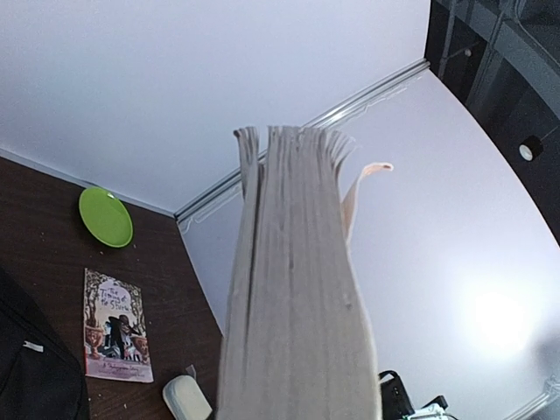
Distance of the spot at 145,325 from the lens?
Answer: roughly 51.2 cm
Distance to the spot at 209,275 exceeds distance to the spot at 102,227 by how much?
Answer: roughly 32.8 cm
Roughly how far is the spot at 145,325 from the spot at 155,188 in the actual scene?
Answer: roughly 37.8 cm
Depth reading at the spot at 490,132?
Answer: roughly 236.4 cm
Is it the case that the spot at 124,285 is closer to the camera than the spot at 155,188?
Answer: yep
